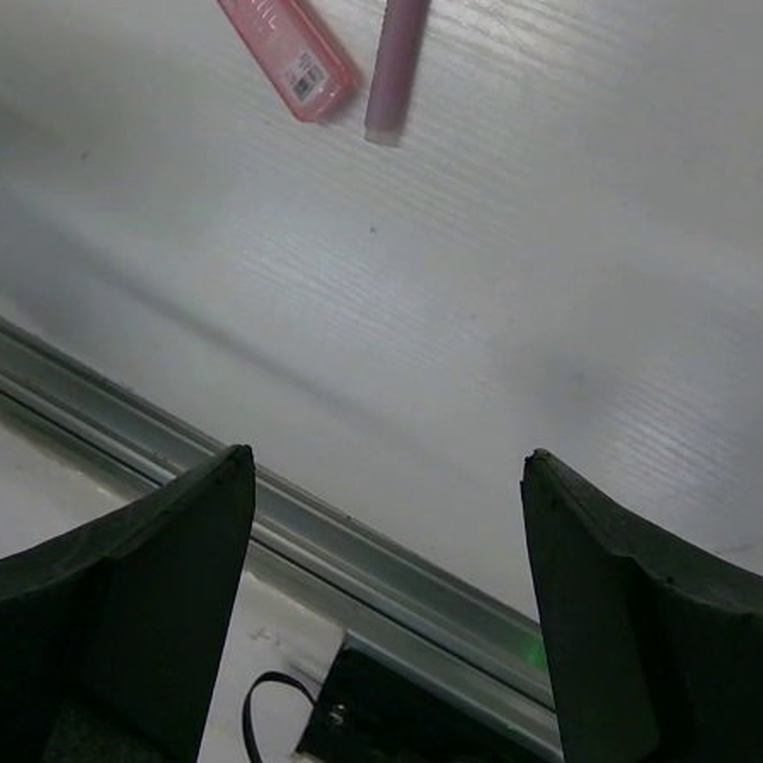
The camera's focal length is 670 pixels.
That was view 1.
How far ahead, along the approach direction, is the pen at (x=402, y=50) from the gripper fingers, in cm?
That'd be 15.5 centimetres.
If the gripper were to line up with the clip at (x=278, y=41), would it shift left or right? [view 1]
It's left for the clip at (x=278, y=41).
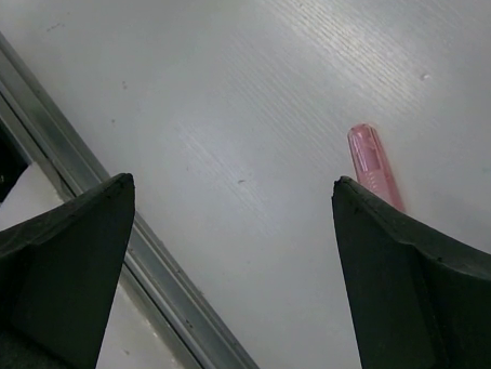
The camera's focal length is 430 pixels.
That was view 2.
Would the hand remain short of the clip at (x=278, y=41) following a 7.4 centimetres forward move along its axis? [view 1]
yes
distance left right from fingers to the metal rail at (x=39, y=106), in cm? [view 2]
Roughly 24.3 centimetres to the left for the metal rail at (x=39, y=106).
